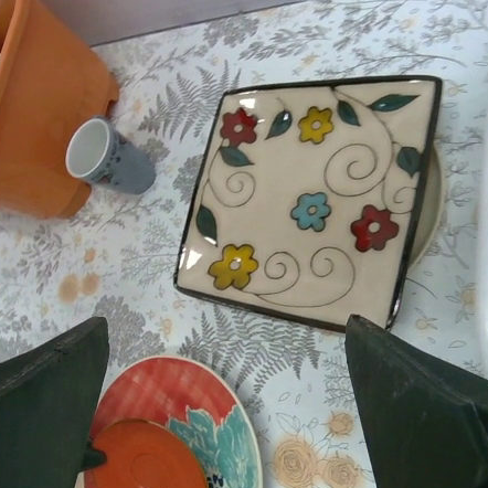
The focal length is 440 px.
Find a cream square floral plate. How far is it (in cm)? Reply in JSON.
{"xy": [310, 190], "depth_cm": 37.8}
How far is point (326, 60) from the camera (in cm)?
44.3
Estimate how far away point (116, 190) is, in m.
0.510
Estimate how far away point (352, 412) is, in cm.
36.0
